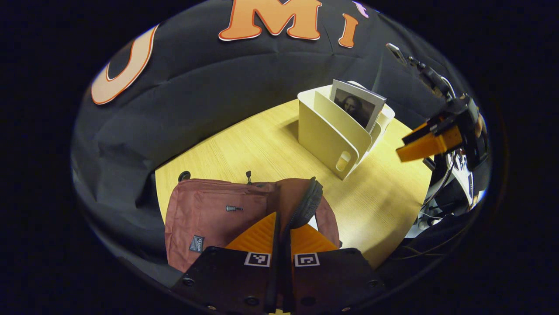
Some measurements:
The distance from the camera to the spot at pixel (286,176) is 0.39 m.
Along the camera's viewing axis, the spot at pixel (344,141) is 0.29 m out.
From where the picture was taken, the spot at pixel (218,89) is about 0.33 m away.
